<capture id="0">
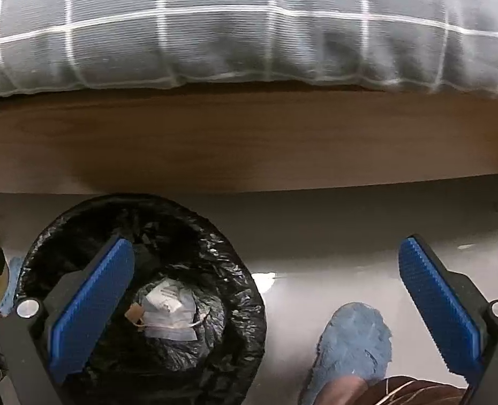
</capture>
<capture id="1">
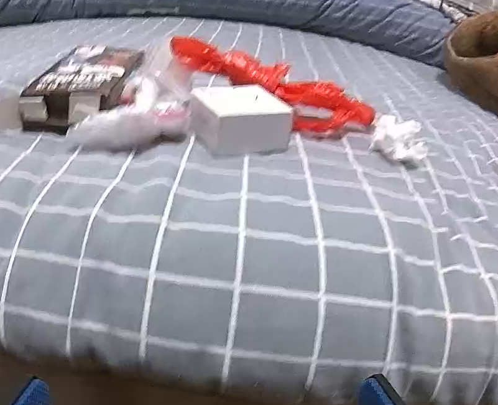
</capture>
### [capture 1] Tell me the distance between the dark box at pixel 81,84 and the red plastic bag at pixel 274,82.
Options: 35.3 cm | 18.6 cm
18.6 cm

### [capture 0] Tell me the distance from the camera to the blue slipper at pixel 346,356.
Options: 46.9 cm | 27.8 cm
46.9 cm

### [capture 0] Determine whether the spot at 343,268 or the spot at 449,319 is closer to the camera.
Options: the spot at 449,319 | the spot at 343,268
the spot at 449,319

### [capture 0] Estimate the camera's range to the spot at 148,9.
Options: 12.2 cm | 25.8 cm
12.2 cm

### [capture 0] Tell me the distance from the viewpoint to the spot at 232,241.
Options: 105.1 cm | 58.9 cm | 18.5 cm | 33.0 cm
58.9 cm

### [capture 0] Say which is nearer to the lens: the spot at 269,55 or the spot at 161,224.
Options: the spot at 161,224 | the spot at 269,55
the spot at 269,55

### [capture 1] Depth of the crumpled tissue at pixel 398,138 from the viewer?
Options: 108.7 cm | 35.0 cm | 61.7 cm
35.0 cm

